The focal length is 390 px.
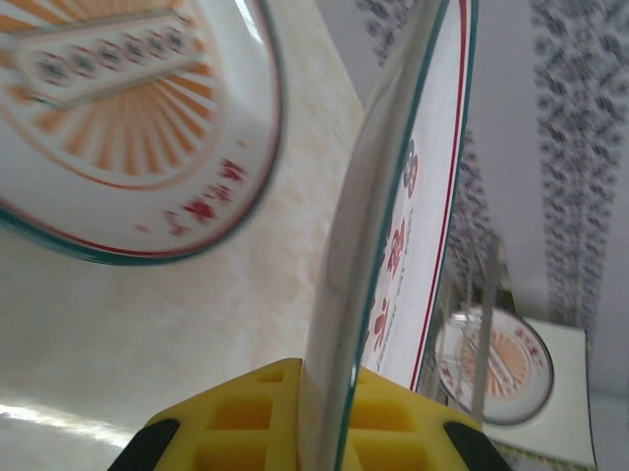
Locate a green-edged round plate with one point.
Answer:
(393, 226)

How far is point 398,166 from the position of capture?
61 mm

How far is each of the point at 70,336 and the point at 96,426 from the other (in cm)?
4.7

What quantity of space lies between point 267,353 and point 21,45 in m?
0.230

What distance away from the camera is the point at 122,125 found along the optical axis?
0.590ft

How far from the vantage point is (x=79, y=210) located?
0.534ft

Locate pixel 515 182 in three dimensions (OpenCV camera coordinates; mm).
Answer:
(247, -68, 457)

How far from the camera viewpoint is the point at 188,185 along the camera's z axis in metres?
0.210

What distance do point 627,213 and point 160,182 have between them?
20.12 inches

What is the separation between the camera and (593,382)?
85.3 centimetres

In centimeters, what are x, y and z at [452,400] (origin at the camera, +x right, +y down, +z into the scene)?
(22.6, 25.3, 59.9)

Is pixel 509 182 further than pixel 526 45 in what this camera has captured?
Yes

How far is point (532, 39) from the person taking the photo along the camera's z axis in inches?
12.72

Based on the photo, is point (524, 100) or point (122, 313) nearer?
point (122, 313)

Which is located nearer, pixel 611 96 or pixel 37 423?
pixel 37 423

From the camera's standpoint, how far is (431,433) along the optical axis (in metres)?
0.060

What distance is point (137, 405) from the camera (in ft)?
0.659

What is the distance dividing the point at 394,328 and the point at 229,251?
132 mm
